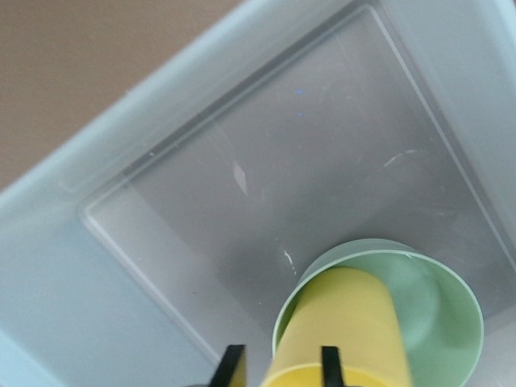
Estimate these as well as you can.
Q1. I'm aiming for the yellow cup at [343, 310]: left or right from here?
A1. right

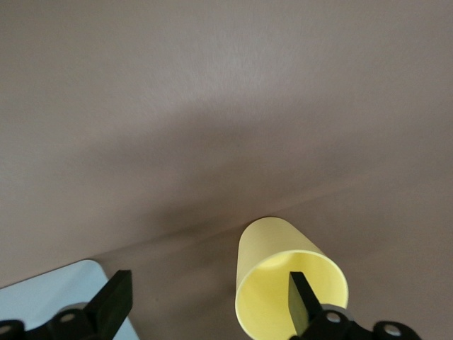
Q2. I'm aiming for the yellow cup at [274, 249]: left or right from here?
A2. right

